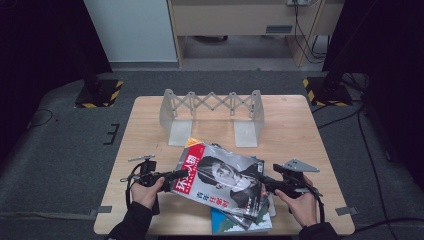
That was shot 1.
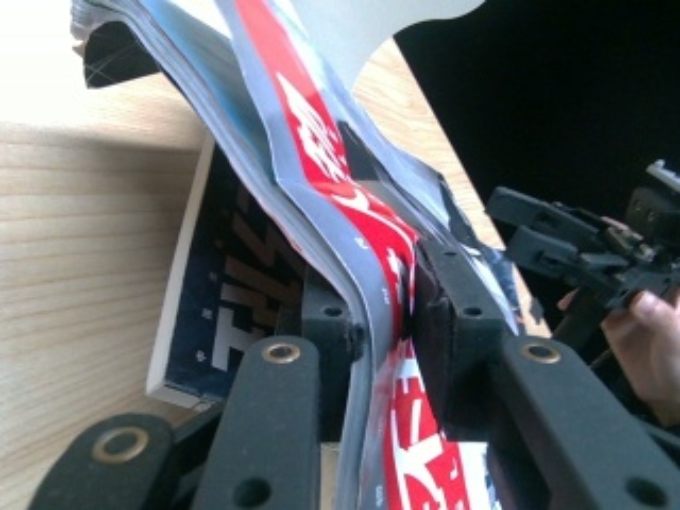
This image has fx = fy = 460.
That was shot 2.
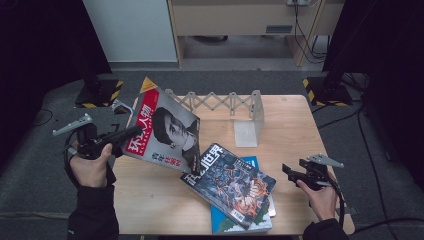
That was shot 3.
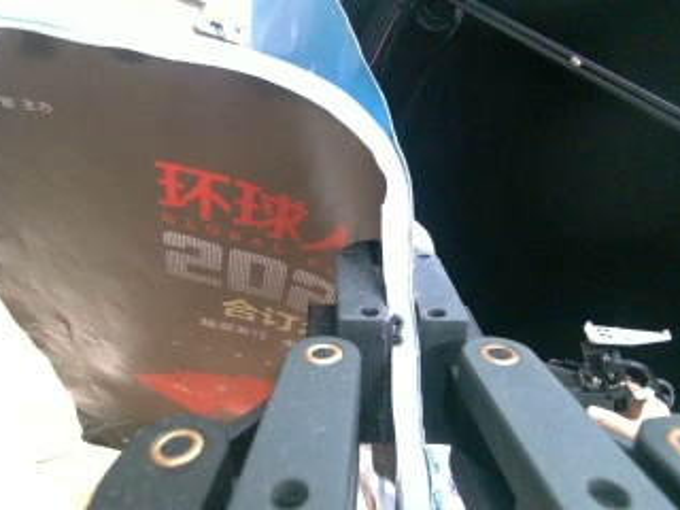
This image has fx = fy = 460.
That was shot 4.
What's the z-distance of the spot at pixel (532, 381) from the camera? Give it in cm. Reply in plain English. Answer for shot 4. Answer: Depth: 6.4 centimetres.
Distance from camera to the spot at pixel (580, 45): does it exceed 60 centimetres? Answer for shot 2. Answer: Yes
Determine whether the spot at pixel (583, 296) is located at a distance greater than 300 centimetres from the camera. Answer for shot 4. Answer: No
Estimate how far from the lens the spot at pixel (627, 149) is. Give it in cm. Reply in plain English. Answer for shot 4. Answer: That's 115.9 centimetres.
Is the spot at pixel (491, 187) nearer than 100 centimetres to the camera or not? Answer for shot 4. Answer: No
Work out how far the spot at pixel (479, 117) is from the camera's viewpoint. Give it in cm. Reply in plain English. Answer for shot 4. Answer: 145.8 centimetres.
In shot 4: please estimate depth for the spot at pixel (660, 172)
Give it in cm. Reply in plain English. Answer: About 111.5 centimetres.
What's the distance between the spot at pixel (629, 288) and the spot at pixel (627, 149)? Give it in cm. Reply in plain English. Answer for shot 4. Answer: About 34.9 centimetres.
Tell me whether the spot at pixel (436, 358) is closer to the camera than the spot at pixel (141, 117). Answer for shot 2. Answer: Yes
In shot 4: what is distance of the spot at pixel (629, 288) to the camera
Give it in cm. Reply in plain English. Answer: The camera is 117.7 centimetres from the spot at pixel (629, 288).
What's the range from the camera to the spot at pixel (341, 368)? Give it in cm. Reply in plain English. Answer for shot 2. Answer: 8.3 centimetres or so.
